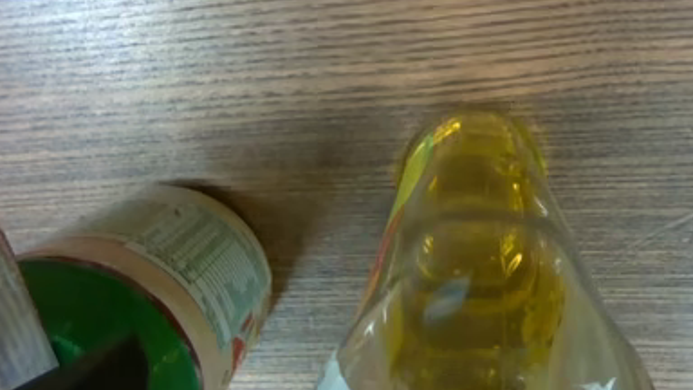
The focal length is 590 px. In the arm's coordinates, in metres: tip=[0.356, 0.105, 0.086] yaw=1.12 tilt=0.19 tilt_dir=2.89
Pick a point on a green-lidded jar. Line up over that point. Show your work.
Green-lidded jar: at (154, 271)
Spot straight below the gripper: (441, 188)
Gap right in the image ≈ -0.070 m
Gap up in the image ≈ -0.007 m
Image right, in the arm's axes = (cos(yaw), sin(yaw)) = (cos(1.12), sin(1.12)) = (0.436, 0.900)
Image up, in the arm's axes = (-sin(yaw), cos(yaw)) = (-0.900, 0.436)
Move = gap right · image right + gap up · image up = -0.070 · (0.436, 0.900) + (-0.007) · (-0.900, 0.436) = (-0.024, -0.066) m
Target = tip + move = (0.356, 0.105) + (-0.024, -0.066) = (0.332, 0.039) m
Distance to move = √((-0.024)² + (-0.066)²) = 0.070 m
Lined up before the move (within 0.02 m)? 0.070 ≥ 0.02, so no
